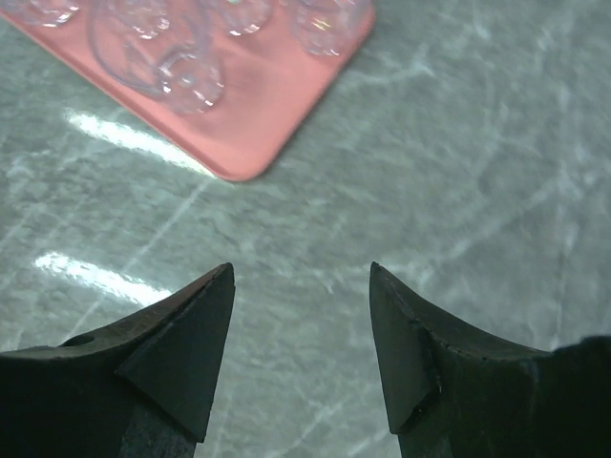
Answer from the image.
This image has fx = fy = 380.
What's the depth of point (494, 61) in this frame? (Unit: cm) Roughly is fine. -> 36 centimetres.
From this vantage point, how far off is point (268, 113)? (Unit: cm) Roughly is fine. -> 35 centimetres.
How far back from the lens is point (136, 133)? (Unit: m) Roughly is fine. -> 0.35 metres.
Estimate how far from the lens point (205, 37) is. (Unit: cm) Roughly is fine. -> 35 centimetres.
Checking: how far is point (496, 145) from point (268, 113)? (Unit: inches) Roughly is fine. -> 9 inches.
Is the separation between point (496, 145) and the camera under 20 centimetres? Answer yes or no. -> No.
